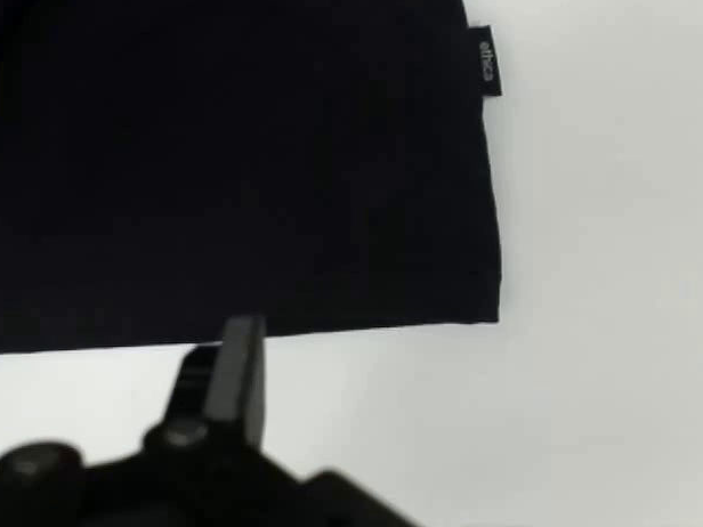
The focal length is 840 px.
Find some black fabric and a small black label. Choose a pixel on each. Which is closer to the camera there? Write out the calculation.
Black fabric: at (40, 91), depth ≈ 33.2 cm
Small black label: at (482, 32), depth ≈ 29.1 cm
Depths: 29.1 < 33.2
Answer: small black label
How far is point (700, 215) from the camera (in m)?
0.305
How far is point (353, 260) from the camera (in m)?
0.333
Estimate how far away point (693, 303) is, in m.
0.318
